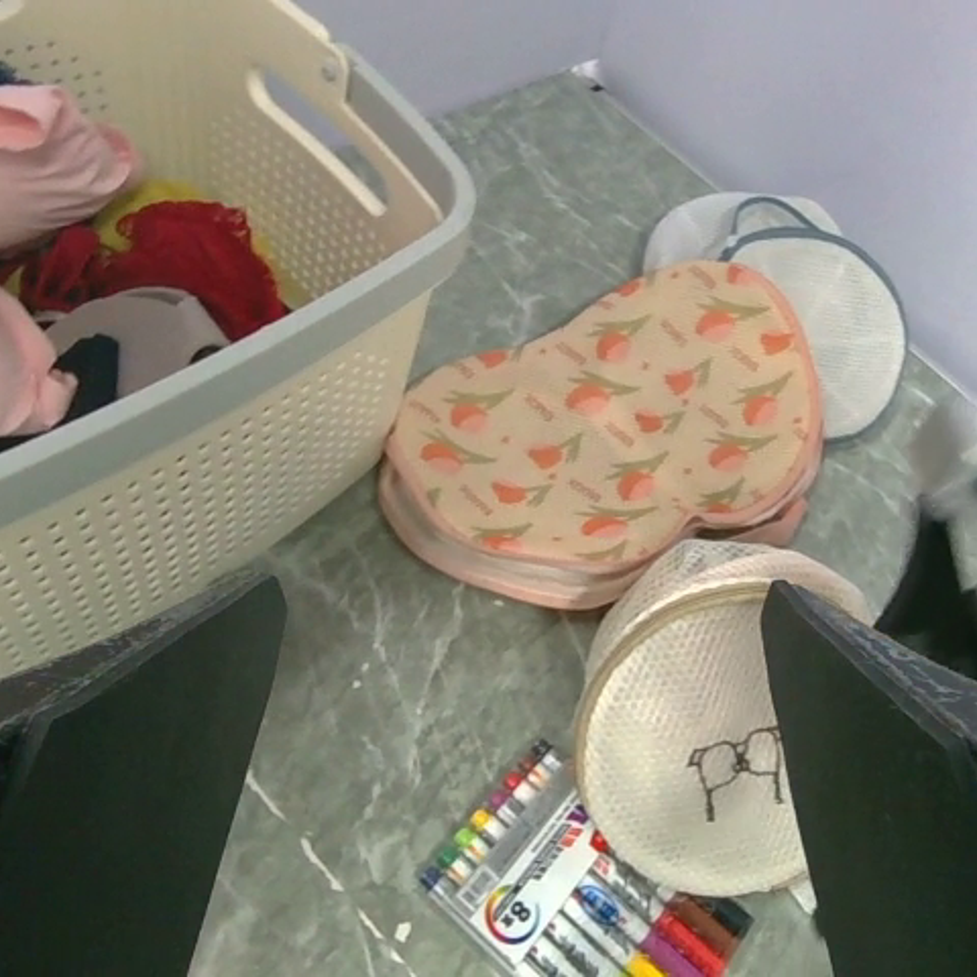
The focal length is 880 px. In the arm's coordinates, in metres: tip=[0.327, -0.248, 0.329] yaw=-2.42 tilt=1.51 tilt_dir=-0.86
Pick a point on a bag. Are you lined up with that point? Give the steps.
Bag: pixel (613, 438)
Where the gripper would land, going straight down: (373, 923)
Offset right in the picture: about 0.113 m
Offset up in the picture: about 0.288 m
Picture right, in the arm's axes = (cos(yaw), sin(yaw)) = (cos(-2.42), sin(-2.42)) = (-0.751, -0.661)
Picture up, in the arm's axes = (-sin(yaw), cos(yaw)) = (0.661, -0.751)
Move = offset right * picture right + offset up * picture up = 0.113 * (-0.751, -0.661) + 0.288 * (0.661, -0.751) = (0.106, -0.291) m
Target = tip + move = (0.327, -0.248) + (0.106, -0.291) = (0.433, -0.539) m
Length of the move = sqrt(0.106^2 + (-0.291)^2) = 0.310 m
Lined up (within 0.02 m)? 0.310 >= 0.02, so no
